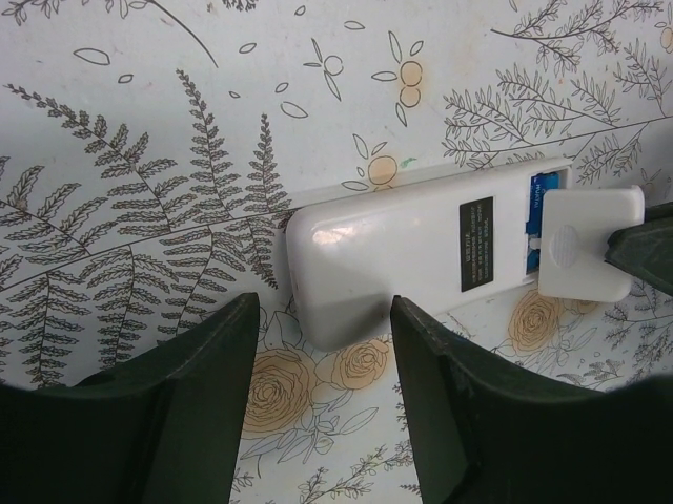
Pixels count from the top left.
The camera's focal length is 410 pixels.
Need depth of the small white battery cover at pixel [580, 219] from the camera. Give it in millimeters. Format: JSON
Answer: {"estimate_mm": 163}
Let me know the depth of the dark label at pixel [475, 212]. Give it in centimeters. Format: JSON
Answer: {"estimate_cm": 15.9}
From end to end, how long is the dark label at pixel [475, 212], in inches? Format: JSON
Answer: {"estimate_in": 1.4}
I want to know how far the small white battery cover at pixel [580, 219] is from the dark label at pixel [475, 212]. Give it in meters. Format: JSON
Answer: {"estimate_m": 0.044}
